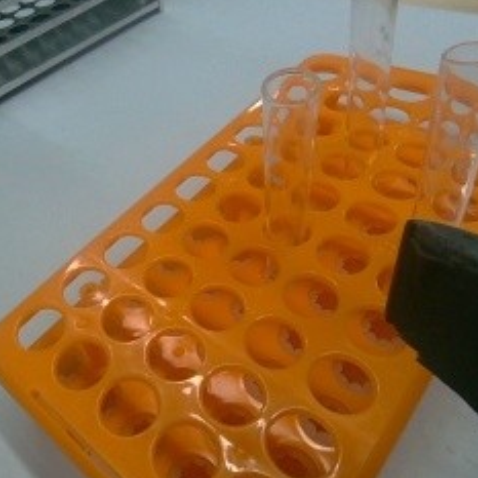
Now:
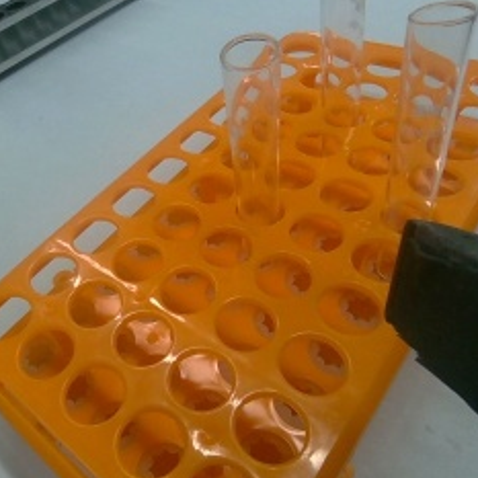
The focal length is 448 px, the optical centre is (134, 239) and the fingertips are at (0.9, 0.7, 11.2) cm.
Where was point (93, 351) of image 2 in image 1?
[127, 365]
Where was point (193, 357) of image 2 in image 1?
[221, 374]
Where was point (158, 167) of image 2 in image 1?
[184, 183]
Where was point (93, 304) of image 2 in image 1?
[123, 318]
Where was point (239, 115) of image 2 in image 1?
[275, 142]
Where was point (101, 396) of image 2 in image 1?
[129, 409]
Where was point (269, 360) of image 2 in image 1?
[299, 378]
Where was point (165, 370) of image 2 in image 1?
[197, 385]
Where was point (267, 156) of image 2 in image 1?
[296, 178]
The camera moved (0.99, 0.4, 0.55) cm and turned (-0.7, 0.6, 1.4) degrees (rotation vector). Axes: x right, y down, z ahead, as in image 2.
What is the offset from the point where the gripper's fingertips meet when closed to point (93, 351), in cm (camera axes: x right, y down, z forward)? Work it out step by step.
In image 1: (127, 365)
Lens distortion: small
With the camera's turn undone = (127, 365) rotated by (0.7, -0.6, -1.4) degrees = (125, 359)
Disparity in x = 125 - 93 = 32 px
Pixels from centre = 125 - 134 = -9 px
Depth = (focal length * move right - pixels from centre * move ahead) / disparity = (448 * 0.99 - (-9) * 0.55) / 32 = (443.52 - (-4.95)) / 32 = 448.47 / 32 = 14.0 cm
Right of the camera = (x - centre x) * depth / focal length = (93 - 134) * 14.0 / 448 = -1.3 cm
Down from the camera = (y - centre y) * depth / focal length = (351 - 239) * 14.0 / 448 = 3.5 cm
From the fingertips = (right, down, depth) - fingertips = (-1.3, 3.5, 14.0) - (0.9, 0.7, 11.2) = (-2.2, 2.8, 2.8) cm
Would closing now pinch that exact spot? no
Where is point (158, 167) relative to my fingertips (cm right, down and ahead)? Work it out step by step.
In image 1: (184, 183)
Lens distortion: small
With the camera's turn undone = (184, 183) rotated by (0.7, -0.6, -1.4) degrees = (178, 176)
Disparity in x = 178 - 158 = 20 px
Pixels from centre = 178 - 134 = 44 px
Depth = (focal length * move right - pixels from centre * move ahead) / disparity = (448 * 0.99 - 44 * 0.55) / 20 = (443.52 - 24.2) / 20 = 419.32 / 20 = 21.0 cm
Right of the camera = (x - centre x) * depth / focal length = (158 - 134) * 21.0 / 448 = 1.1 cm
Down from the camera = (y - centre y) * depth / focal length = (167 - 239) * 21.0 / 448 = -3.4 cm
From the fingertips = (right, down, depth) - fingertips = (1.1, -3.4, 21.0) - (0.9, 0.7, 11.2) = (0.2, -4.1, 9.8) cm
Would closing now pinch that exact spot? no
